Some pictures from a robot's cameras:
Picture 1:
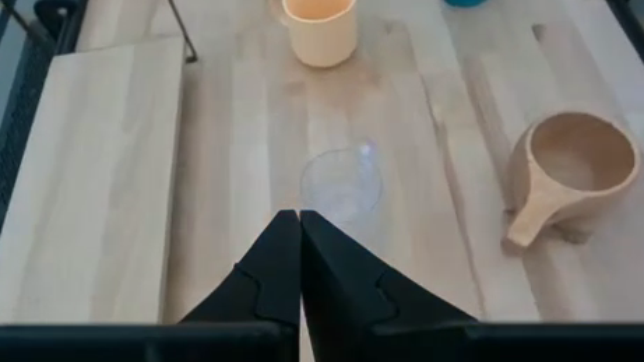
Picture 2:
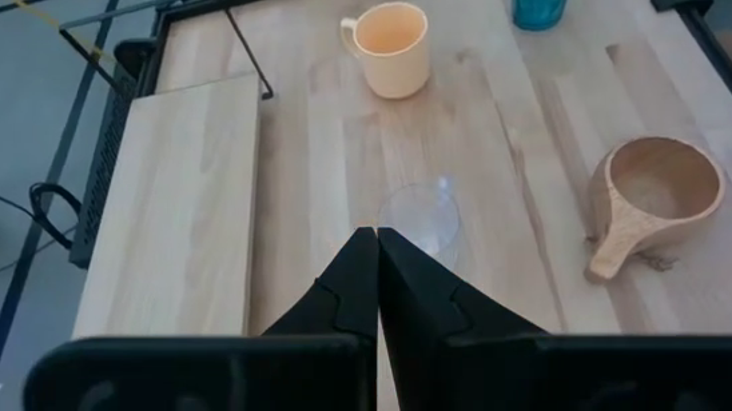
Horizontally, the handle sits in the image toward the right.
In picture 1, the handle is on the right.
